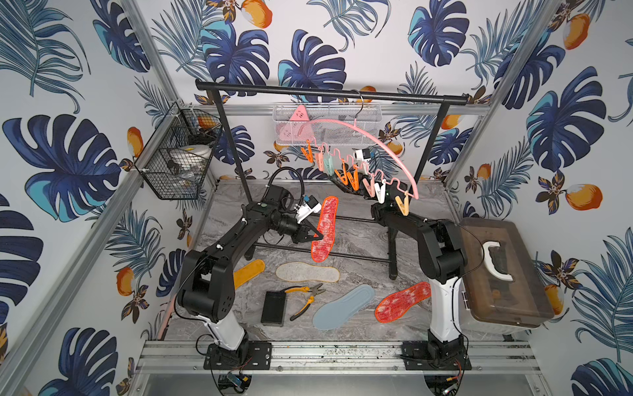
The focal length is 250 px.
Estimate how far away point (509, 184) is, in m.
0.87
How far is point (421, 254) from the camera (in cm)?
60.7
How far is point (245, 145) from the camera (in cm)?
111.2
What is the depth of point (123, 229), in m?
0.70
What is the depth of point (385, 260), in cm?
96.5
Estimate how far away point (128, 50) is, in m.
0.72
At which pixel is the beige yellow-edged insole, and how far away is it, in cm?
(291, 272), 93.0 cm
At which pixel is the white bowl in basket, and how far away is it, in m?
(193, 157), 0.813 m
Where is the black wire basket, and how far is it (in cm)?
(172, 161), 85.7 cm
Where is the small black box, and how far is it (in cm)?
(272, 314), 80.8 cm
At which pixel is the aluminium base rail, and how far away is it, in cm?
(156, 356), 77.6 cm
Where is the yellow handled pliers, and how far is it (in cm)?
(316, 289), 88.4 cm
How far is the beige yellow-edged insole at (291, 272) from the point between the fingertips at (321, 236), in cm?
22.0
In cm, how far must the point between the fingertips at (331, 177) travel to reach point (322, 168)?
4.6
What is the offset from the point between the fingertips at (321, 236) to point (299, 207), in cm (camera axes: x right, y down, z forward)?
-6.8, -9.5, -5.9
